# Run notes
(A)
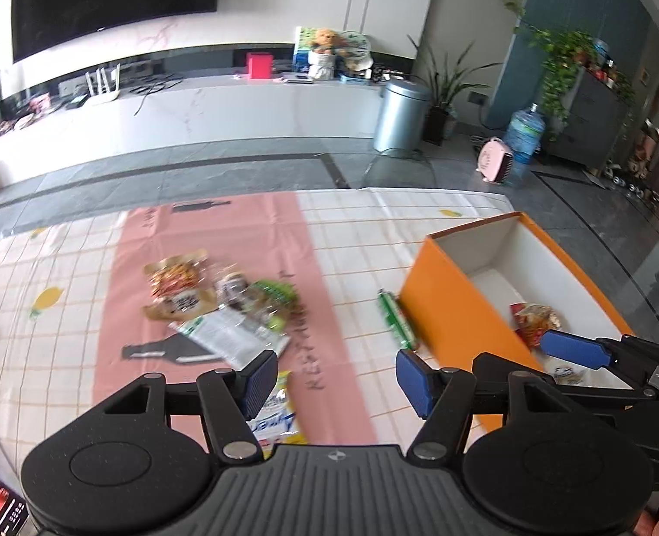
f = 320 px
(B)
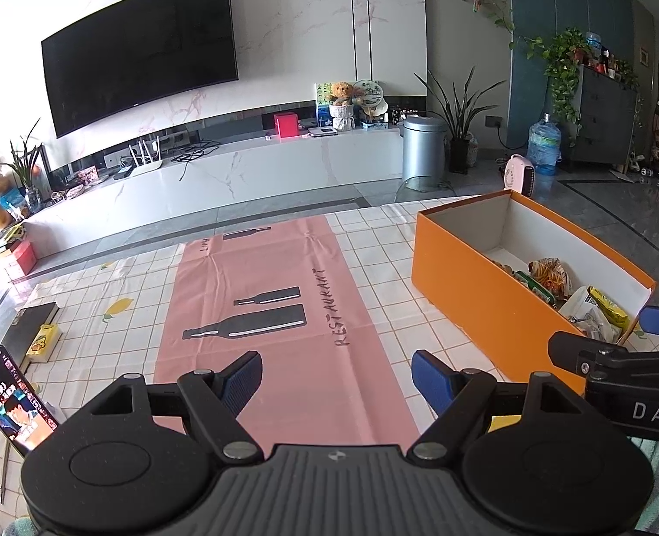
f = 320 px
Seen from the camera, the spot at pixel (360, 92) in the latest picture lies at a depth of 68.6 inches.
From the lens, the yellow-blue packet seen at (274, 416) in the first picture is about 10.9 inches away.
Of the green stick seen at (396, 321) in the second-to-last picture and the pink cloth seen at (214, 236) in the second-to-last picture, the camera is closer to the green stick.
